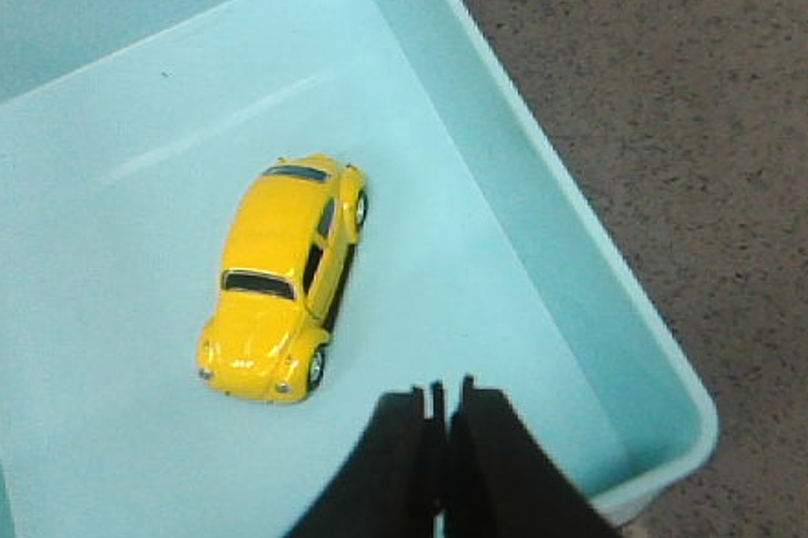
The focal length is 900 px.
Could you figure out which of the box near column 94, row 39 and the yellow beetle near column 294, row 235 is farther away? box
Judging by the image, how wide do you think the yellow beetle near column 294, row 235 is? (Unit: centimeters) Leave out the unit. 4.6
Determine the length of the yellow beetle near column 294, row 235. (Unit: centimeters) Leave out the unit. 9.7
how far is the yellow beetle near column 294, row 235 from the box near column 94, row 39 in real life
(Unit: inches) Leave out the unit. 6.7
